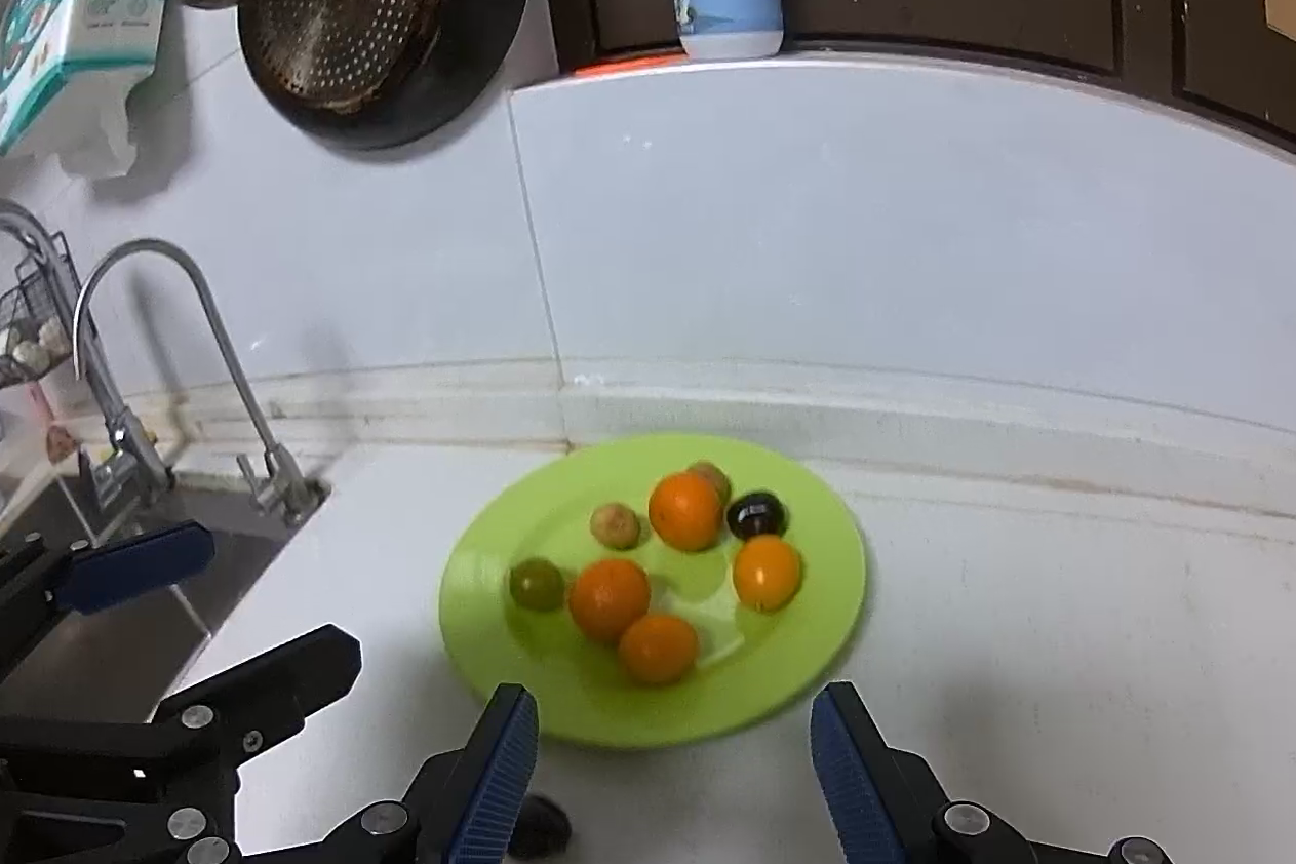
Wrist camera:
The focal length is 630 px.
The breadth of the green plate is about 8.3 inches.
Edge to edge, the large orange at (611,591) spans 1.5 inches.
Of the faucet at (285,489) and the green plate, the one nearer the lens is the green plate.
